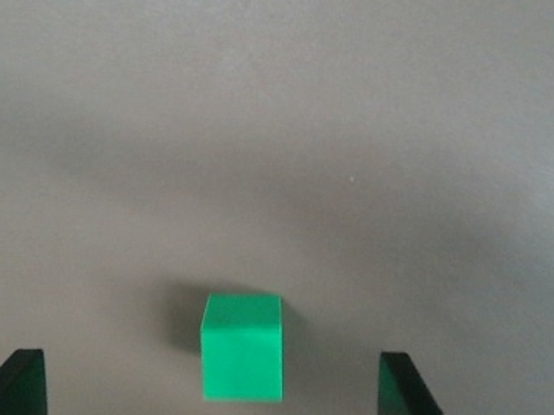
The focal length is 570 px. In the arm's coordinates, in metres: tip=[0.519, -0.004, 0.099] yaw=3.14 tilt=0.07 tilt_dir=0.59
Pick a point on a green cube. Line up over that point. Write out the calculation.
Green cube: pixel (241, 325)
Spot straight below the gripper: (233, 302)
Offset right in the picture ≈ 0.004 m
Offset up in the picture ≈ -0.005 m
Picture right, in the arm's axes = (cos(yaw), sin(yaw)) = (cos(3.14), sin(3.14)) = (-1.000, 0.002)
Picture up, in the arm's axes = (-sin(yaw), cos(yaw)) = (-0.002, -1.000)
Move = offset right × picture right + offset up × picture up = 0.004 × (-1.000, 0.002) + (-0.005) × (-0.002, -1.000) = (-0.004, 0.005) m
Goal = tip + move = (0.519, -0.004) + (-0.004, 0.005) = (0.515, 0.001) m
Distance to move = √((-0.004)² + 0.005²) = 0.006 m
Lined up before moving (within 0.02 m)? 0.006 < 0.02, so yes
